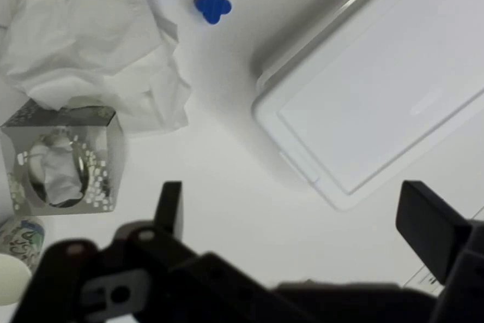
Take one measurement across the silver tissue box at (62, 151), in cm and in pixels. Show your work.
True span ≈ 12.4 cm
Edge pixels: (61, 108), (65, 214)
Span in the image = √((65 - 61)² + (214 - 108)²) = 106 px
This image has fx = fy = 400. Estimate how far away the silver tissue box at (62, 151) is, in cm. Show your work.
Depth = focal length × true span / span in the image = 400 × 12.4 / 106 = 46.8 cm
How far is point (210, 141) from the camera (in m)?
0.599
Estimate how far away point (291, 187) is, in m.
0.649
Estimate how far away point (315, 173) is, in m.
0.500
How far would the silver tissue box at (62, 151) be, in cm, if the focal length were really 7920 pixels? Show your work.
Depth = focal length × true span / span in the image = 7920 × 12.4 / 106 = 926.5 cm
